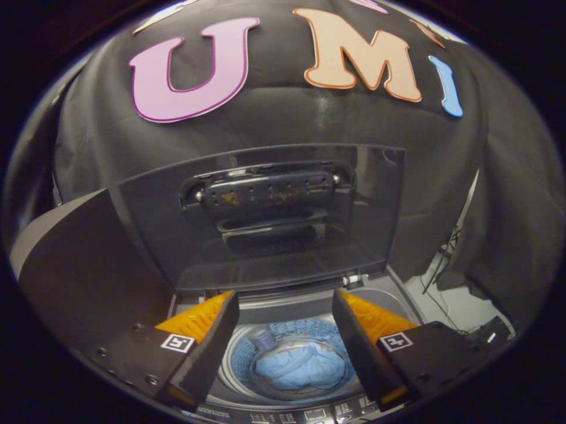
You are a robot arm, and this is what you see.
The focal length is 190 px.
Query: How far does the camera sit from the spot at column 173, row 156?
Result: 33.9 cm
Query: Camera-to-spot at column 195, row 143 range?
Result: 33.4 cm
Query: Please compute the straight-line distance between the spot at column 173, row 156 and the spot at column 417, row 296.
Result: 125.4 cm
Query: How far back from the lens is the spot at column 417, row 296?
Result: 77.9 cm
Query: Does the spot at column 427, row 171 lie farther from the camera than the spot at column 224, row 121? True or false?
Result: true
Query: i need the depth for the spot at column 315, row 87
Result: 29.8 cm
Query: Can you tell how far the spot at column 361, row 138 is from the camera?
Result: 36.3 cm
